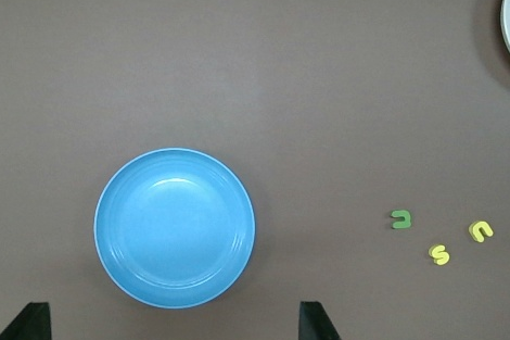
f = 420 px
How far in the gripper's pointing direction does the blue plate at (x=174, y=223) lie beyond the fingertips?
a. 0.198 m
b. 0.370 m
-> b
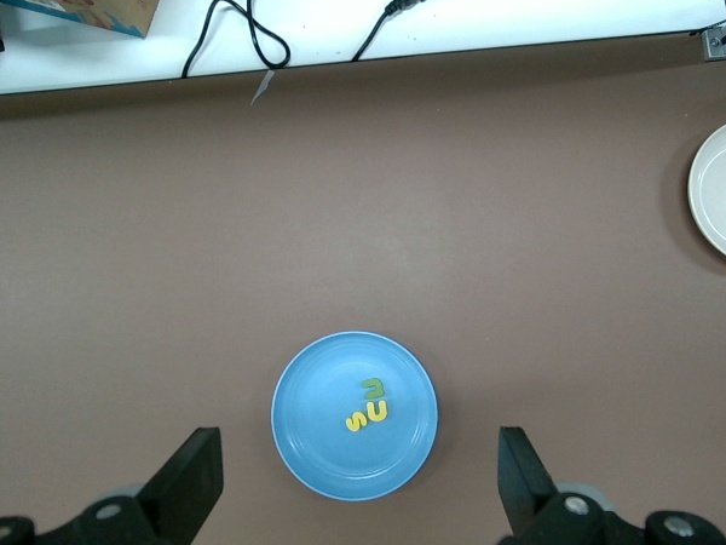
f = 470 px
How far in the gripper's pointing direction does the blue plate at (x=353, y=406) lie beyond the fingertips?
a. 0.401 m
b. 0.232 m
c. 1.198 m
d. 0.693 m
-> a
